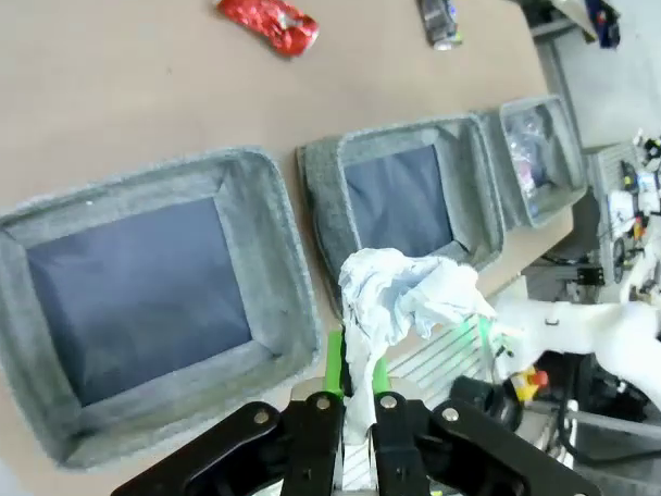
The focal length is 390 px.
[request] Given the surface at column 52, row 422 and the surface at column 630, row 272, return the one closer to the camera.
[reply] Should be the surface at column 52, row 422.
[request] Given the surface at column 373, row 119 and the paper wad @ column 399, row 305, return the one closer to the camera.
[reply] Should be the paper wad @ column 399, row 305.
[request] Given the surface at column 343, row 175 and the surface at column 547, row 430, return the one closer to the camera.
[reply] Should be the surface at column 343, row 175.
